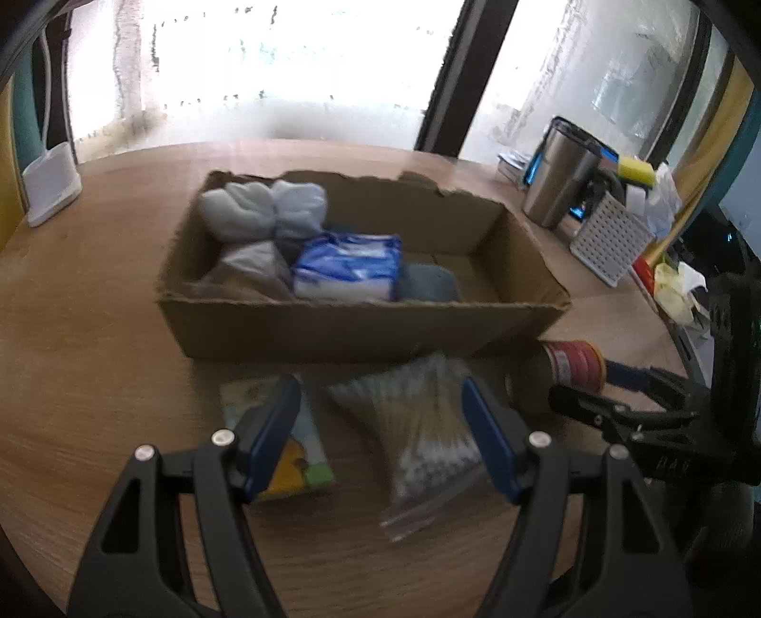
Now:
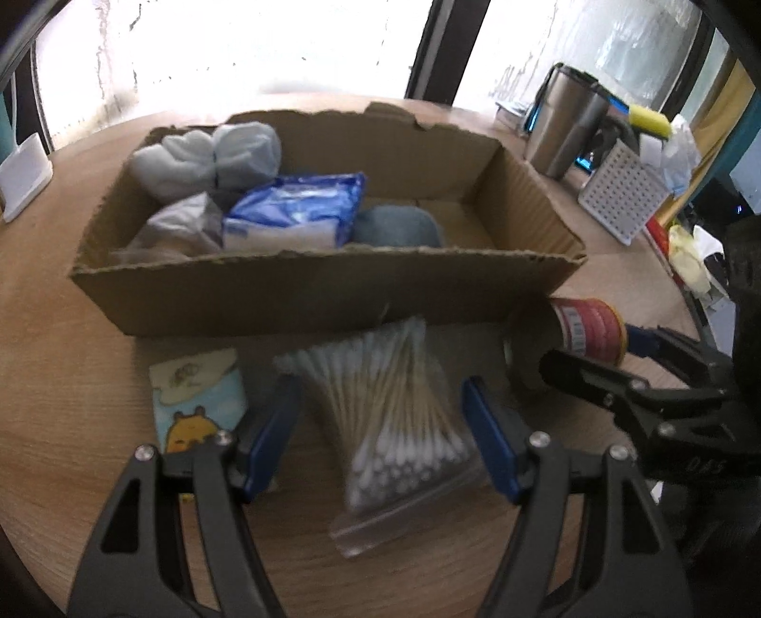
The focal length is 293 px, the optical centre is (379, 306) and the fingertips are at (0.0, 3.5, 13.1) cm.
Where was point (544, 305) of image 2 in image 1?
[537, 344]
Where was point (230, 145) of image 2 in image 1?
[290, 202]
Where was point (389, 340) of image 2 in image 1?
[420, 371]
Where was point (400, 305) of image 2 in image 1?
[426, 344]
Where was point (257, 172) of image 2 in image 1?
[313, 228]
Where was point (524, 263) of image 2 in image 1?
[522, 312]
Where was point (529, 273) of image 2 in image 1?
[526, 320]
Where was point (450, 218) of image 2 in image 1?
[463, 271]
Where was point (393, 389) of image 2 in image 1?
[425, 408]
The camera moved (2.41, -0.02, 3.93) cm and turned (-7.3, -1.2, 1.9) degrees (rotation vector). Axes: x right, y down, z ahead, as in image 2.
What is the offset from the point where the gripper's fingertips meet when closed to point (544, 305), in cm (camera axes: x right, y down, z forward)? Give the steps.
Match in image 1: (537, 344)
Lens distortion: too large to triangulate
Estimated depth ≈ 13.3 cm
Right of the camera ≈ 8.5 cm
Down from the camera ≈ 0.0 cm
Offset = (right, down, depth) - fingertips = (8.5, 0.0, 13.3) - (0.0, 3.5, 13.1) = (8.5, -3.5, 0.2) cm
Would closing now pinch that exact spot? no
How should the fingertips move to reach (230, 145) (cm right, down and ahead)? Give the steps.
Match in image 1: (290, 202)
Lens distortion: too large to triangulate
Estimated depth ≈ 12.6 cm
Right of the camera ≈ -8.1 cm
Down from the camera ≈ -8.7 cm
Offset = (right, down, depth) - fingertips = (-8.1, -8.7, 12.6) - (0.0, 3.5, 13.1) = (-8.1, -12.2, -0.5) cm
Would closing now pinch that exact spot? no
